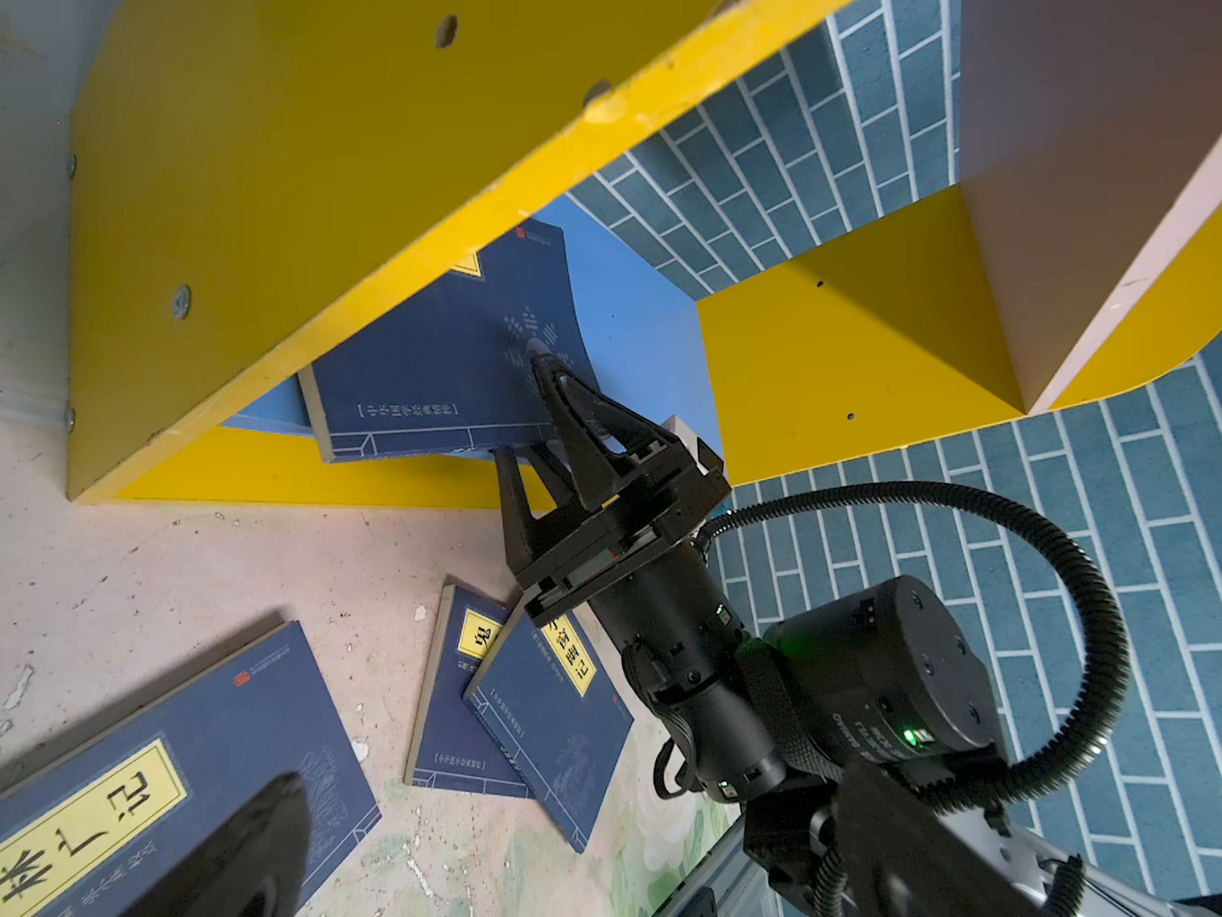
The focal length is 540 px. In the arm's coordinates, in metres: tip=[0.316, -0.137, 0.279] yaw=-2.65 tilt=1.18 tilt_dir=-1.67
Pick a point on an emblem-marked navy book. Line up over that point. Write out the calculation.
Emblem-marked navy book: pixel (80, 838)
Going straight down, the gripper lands at: (82, 765)
Gap right in the picture ≈ 0.007 m
Gap up in the picture ≈ -0.027 m
Picture right, in the arm's axes = (cos(yaw), sin(yaw)) = (cos(-2.65), sin(-2.65)) = (-0.882, -0.472)
Picture up, in the arm's axes = (-sin(yaw), cos(yaw)) = (0.472, -0.882)
Move = gap right * picture right + gap up * picture up = 0.007 * (-0.882, -0.472) + (-0.027) * (0.472, -0.882) = (-0.019, 0.021) m
New position = tip + move = (0.316, -0.137) + (-0.019, 0.021) = (0.297, -0.116) m
Distance to move = sqrt((-0.019)^2 + 0.021^2) = 0.028 m
Lined up before the move (within 0.02 m)? 0.028 >= 0.02, so no
